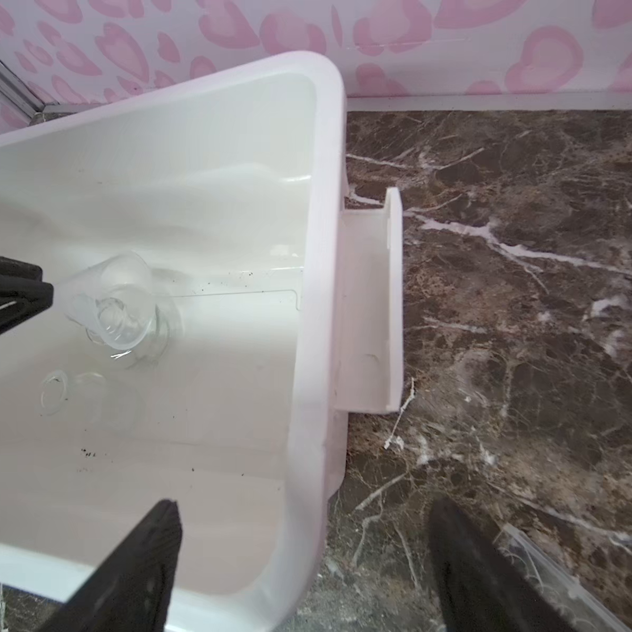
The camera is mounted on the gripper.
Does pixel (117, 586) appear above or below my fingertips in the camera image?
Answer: Below.
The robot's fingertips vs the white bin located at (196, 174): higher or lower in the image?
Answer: Lower.
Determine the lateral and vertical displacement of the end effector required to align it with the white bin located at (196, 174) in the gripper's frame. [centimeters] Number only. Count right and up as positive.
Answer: (-7.0, 5.9)
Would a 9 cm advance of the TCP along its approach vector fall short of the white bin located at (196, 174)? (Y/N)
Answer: Y.
